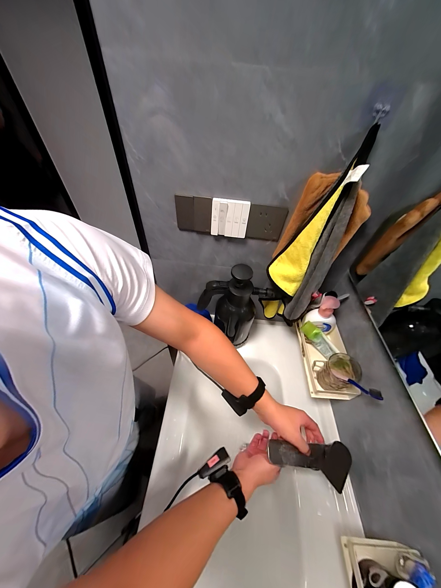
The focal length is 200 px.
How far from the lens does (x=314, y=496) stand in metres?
0.491

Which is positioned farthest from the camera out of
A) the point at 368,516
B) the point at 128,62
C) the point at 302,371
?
the point at 302,371

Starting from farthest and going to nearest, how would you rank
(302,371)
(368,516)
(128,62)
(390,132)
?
1. (302,371)
2. (368,516)
3. (390,132)
4. (128,62)

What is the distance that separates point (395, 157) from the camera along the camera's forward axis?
36.3cm

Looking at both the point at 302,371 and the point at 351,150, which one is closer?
the point at 351,150

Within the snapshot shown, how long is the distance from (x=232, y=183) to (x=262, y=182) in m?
0.063

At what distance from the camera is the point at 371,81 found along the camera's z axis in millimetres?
300

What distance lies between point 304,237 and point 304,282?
0.401ft

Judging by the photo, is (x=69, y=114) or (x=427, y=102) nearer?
(x=427, y=102)

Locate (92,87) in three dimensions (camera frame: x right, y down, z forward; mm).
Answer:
(-210, -339, 329)

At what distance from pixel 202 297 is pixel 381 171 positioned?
0.472 metres

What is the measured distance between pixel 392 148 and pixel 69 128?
59.6 cm

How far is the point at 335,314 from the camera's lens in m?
0.584

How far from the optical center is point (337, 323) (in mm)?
584

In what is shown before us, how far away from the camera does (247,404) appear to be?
17.41 inches

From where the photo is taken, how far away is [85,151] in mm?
406

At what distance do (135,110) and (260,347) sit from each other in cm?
69.7

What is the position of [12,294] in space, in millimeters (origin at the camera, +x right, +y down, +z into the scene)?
(-181, 0, 174)

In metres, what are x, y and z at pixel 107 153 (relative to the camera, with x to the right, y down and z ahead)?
(-0.225, -0.279, 0.398)

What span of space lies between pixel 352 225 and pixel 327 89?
0.805 ft

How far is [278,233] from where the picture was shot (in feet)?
1.650

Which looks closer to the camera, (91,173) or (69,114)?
(69,114)

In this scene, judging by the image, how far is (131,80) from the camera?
323 mm
